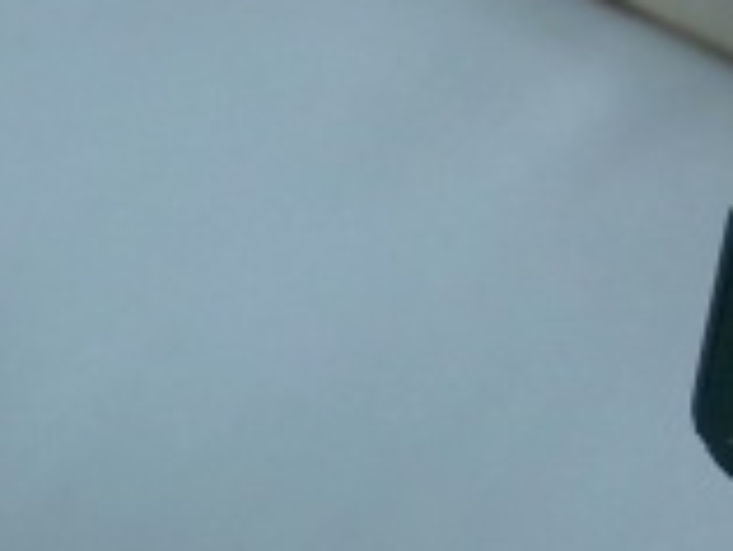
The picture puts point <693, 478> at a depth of 0.230m.
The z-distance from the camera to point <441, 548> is 0.210m.
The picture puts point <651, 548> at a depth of 0.216m.
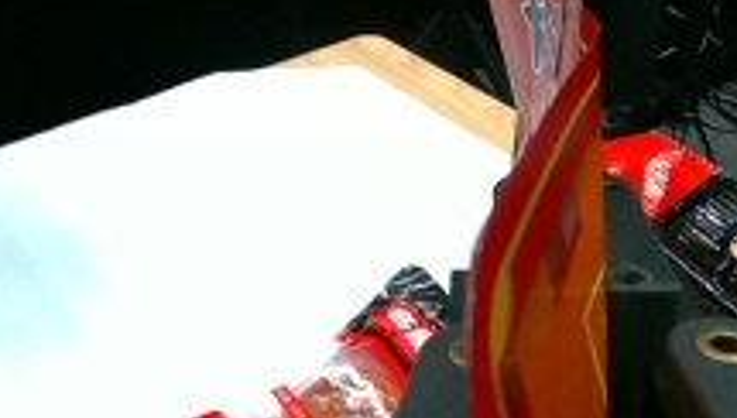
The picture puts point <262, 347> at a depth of 0.436m.
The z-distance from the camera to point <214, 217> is 0.530m.
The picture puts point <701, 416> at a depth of 0.062m.
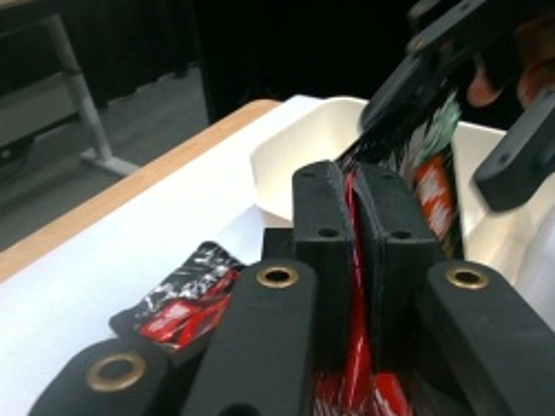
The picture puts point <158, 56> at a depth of 2.645m.
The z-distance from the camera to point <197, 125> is 2.253m.
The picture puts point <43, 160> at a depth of 2.164m.
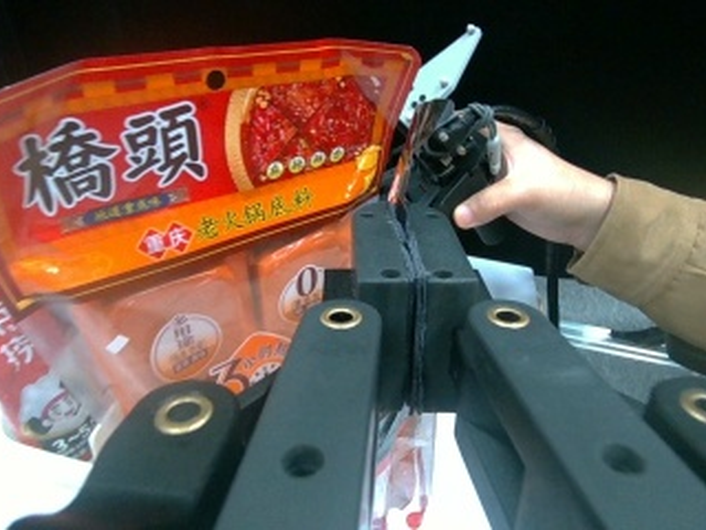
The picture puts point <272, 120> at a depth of 0.205m.
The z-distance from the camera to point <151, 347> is 0.213m.
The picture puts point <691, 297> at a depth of 0.351m.
